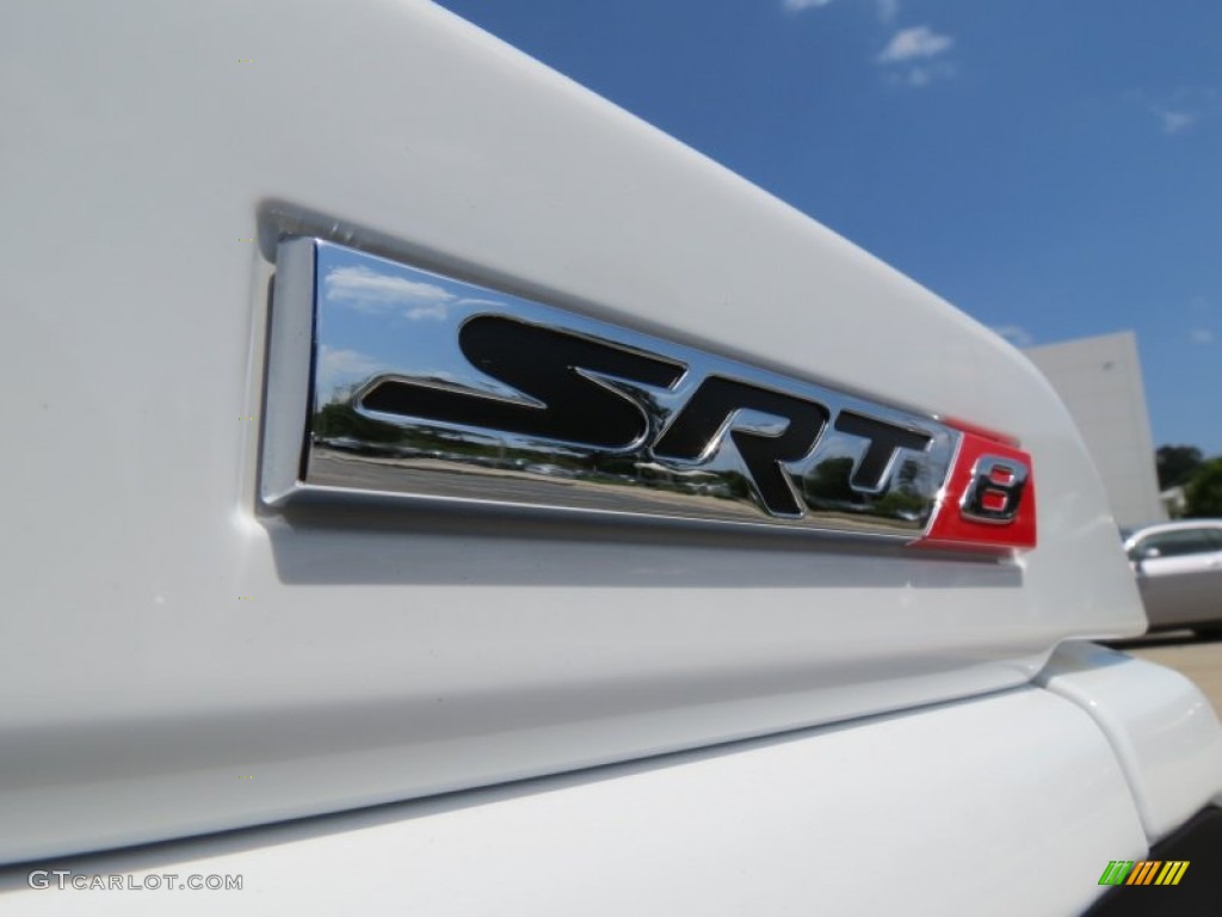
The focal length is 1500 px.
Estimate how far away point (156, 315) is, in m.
0.186
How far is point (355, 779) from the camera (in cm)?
20.1
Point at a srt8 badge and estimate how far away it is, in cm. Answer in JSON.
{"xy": [598, 416], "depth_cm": 22.8}
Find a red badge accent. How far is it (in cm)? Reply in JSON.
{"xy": [986, 499], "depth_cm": 31.1}
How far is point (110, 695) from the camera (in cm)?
18.0
